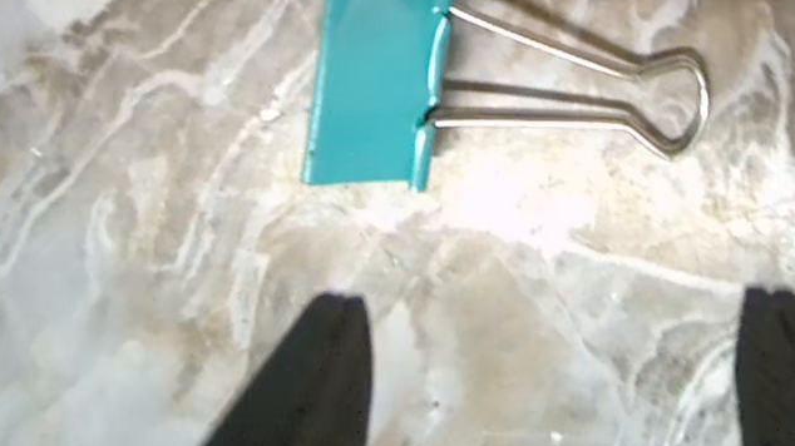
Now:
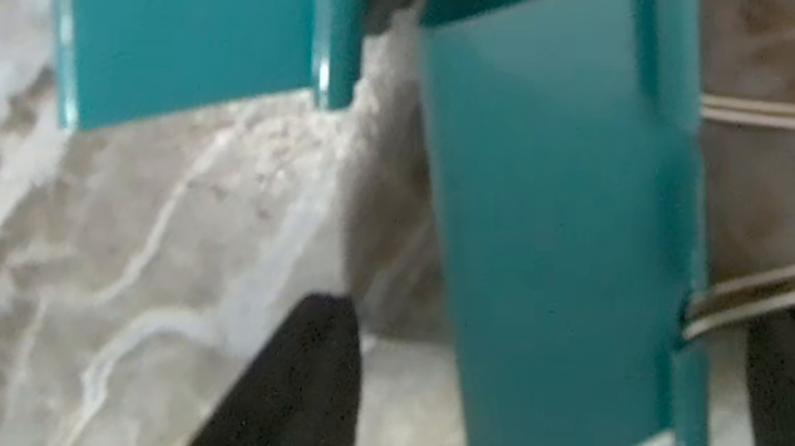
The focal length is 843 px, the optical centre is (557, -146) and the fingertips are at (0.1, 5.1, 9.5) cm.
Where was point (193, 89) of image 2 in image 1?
out of view
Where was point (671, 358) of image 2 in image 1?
[417, 132]
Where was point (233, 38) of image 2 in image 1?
out of view
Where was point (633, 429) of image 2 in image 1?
[393, 171]
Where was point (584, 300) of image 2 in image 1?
[380, 81]
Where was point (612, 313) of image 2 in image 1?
[394, 100]
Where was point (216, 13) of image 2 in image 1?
out of view
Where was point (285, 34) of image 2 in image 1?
out of view
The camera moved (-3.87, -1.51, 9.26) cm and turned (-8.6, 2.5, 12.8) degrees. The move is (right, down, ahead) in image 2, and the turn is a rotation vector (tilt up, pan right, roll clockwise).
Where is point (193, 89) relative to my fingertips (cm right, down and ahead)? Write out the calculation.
Match in image 1: out of view, so can't triangulate
Estimated depth: about 7.7 cm
Right of the camera = (x - centre x) * depth / focal length = (193 - 557) * 7.7 / 843 = -3.3 cm
Down from the camera = (y - centre y) * depth / focal length = (89 - (-146)) * 7.7 / 843 = 2.1 cm
Offset = (right, down, depth) - fingertips = (-3.3, 2.1, 7.7) - (0.1, 5.1, 9.5) = (-3.4, -3.0, -1.8) cm
Between the fingers? no
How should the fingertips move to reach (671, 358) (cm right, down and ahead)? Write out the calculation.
Match in image 1: (417, 132)
Lens distortion: small
Corrected for the turn = (417, 132) rotated by (8.6, -2.5, -12.8) degrees = (435, 27)
Disparity in y = 27 - 358 = -331 px
Pixels from centre = 27 - (-146) = 173 px
Depth = (focal length * move down - pixels from centre * move ahead) / disparity = (843 * (-1.51) - 173 * 9.26) / (-331) = (-1272.93 - 1601.98) / (-331) = -2874.91 / (-331) = 8.7 cm
Right of the camera: about 1.2 cm
Down from the camera: about 4.8 cm
Offset = (right, down, depth) - fingertips = (1.2, 4.8, 8.7) - (0.1, 5.1, 9.5) = (1.1, -0.3, -0.8) cm
Between the fingers? yes
